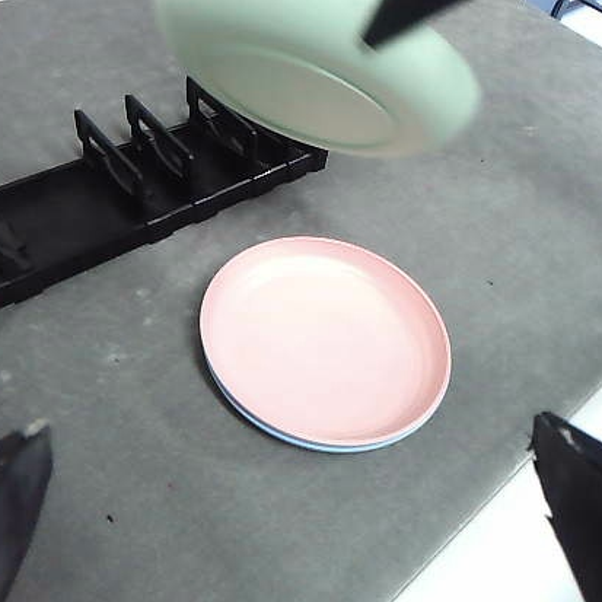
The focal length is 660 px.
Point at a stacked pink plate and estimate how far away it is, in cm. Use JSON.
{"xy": [328, 341], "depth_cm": 54.5}
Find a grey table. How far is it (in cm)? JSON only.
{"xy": [573, 204], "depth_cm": 72.7}
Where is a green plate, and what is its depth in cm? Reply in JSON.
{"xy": [311, 64], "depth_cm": 36.3}
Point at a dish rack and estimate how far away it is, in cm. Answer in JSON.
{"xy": [66, 210], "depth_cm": 60.1}
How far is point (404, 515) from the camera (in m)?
0.47
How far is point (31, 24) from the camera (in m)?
0.80
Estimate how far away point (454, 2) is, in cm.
27.9
